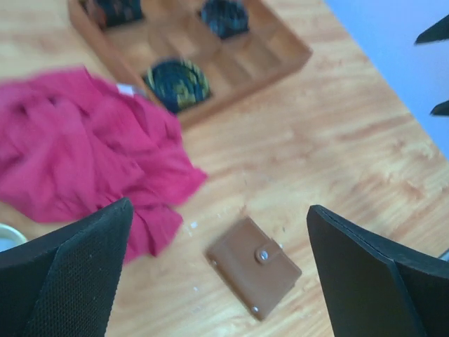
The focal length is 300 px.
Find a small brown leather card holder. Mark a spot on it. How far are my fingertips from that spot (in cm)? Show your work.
Where the fingertips would meet: pixel (220, 209), depth ≈ 14.9 cm
Small brown leather card holder: pixel (260, 274), depth ≈ 37.9 cm
Ahead = object depth - fingertip depth = 37.9 - 14.9 = 23.0 cm
Right of the fingertips ≈ 5.0 cm
Down from the fingertips ≈ 11.0 cm
Total distance = √(ahead² + right² + down²) = √(23.0² + 5.0² + 11.0²) = 26.0 cm
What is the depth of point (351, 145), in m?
0.567
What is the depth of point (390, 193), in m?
0.543
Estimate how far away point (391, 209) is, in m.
0.527
